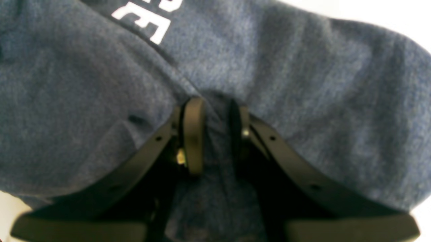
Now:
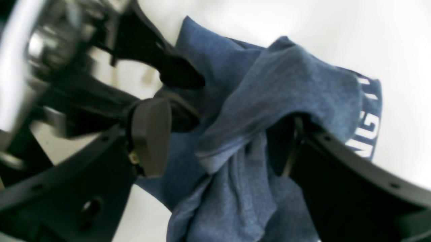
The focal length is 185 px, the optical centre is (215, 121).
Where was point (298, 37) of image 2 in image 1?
out of view
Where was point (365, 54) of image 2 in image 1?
out of view
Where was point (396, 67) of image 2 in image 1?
out of view
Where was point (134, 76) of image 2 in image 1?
out of view
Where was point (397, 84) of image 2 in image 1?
out of view
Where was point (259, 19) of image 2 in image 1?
out of view
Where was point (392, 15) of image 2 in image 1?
out of view
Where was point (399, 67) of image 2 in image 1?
out of view
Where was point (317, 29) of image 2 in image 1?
out of view
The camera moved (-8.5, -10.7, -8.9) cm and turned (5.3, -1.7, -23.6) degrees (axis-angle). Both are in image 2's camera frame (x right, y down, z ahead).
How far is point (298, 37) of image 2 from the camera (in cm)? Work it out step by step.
Same point in image 1: out of view, so can't triangulate
Depth by eye: about 23.4 cm
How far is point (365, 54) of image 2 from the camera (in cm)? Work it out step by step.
Same point in image 1: out of view, so can't triangulate
Depth by eye: about 22.1 cm
